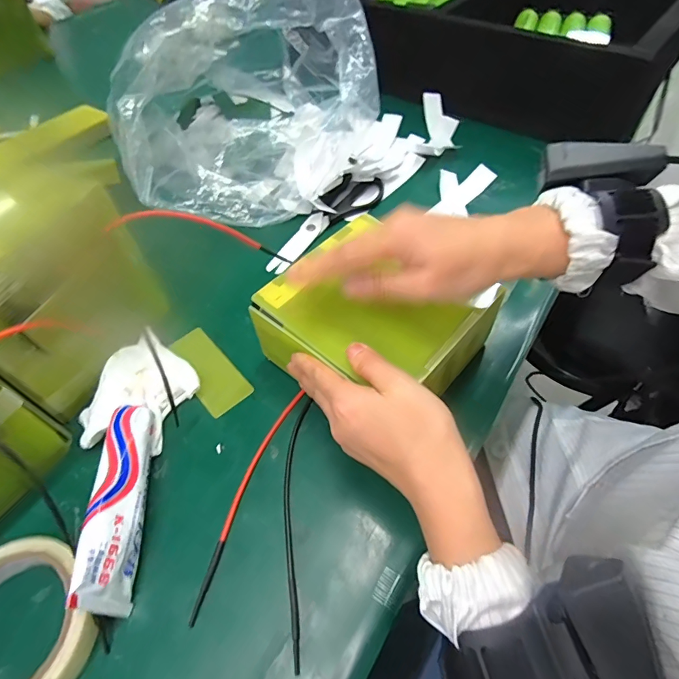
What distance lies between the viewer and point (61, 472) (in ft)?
1.075

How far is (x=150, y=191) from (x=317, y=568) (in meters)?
0.417

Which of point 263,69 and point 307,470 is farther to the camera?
point 263,69

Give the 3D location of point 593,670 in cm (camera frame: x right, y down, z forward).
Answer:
(11.7, 15.2, 19.3)

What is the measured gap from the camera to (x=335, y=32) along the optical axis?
45.9 cm

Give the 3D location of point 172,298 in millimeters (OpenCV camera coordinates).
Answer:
(-171, -42, 429)

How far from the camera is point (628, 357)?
646mm

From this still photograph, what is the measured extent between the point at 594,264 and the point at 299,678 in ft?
0.968

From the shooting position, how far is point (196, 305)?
0.430 meters

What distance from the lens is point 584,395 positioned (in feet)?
2.244

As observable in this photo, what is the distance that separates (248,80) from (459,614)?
69.1 cm

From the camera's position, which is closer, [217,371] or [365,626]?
[365,626]

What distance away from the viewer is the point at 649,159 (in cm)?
26.1

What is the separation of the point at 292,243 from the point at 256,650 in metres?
0.372

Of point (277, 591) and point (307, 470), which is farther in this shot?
point (307, 470)

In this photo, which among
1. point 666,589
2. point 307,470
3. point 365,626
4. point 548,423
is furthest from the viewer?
point 548,423

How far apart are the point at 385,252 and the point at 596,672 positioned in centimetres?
23.2

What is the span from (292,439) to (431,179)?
14.79 inches

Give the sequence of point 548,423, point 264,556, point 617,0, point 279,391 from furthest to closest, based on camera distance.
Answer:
point 617,0, point 548,423, point 279,391, point 264,556

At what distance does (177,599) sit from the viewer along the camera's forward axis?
0.274 m

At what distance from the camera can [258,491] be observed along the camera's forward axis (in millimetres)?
309

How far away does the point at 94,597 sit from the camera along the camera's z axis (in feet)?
0.809

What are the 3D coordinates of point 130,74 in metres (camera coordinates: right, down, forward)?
(-0.212, -0.268, 0.425)
